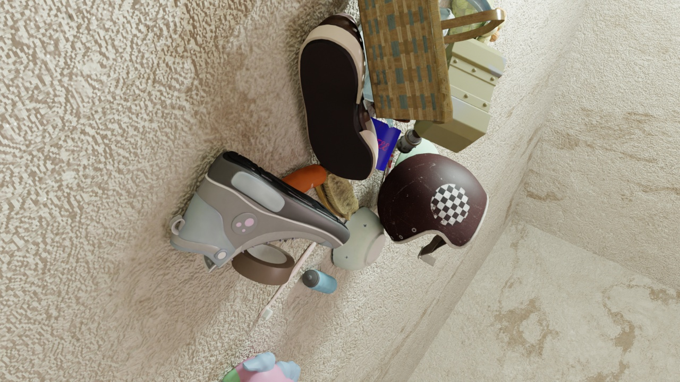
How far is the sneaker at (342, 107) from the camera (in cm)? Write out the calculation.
Edges: (330, 15), (355, 180)
Physical size parallel to the image plane ≈ 26.3 cm
Apparent size = √((355 - 330)² + (180 - 15)²) = 167 px
Focal length ≈ 490 px
Depth = focal length × physical size / apparent size = 490 × 26.3 / 167 = 77.2 cm
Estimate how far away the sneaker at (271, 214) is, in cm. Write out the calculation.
Edges: (210, 165), (340, 246)
Physical size parallel to the image plane ≈ 21.7 cm
Apparent size = √((340 - 210)² + (246 - 165)²) = 153 px
Depth = focal length × physical size / apparent size = 490 × 21.7 / 153 = 69.5 cm
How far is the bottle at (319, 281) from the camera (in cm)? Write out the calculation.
Edges: (301, 275), (336, 287)
Physical size parallel to the image plane ≈ 7.9 cm
Apparent size = √((336 - 301)² + (287 - 275)²) = 37 px
Depth = focal length × physical size / apparent size = 490 × 7.9 / 37 = 104.6 cm
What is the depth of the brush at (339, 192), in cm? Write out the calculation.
Edges: (323, 182), (357, 210)
Physical size parallel to the image plane ≈ 8.4 cm
Apparent size = √((357 - 323)² + (210 - 182)²) = 44 px
Depth = focal length × physical size / apparent size = 490 × 8.4 / 44 = 93.5 cm
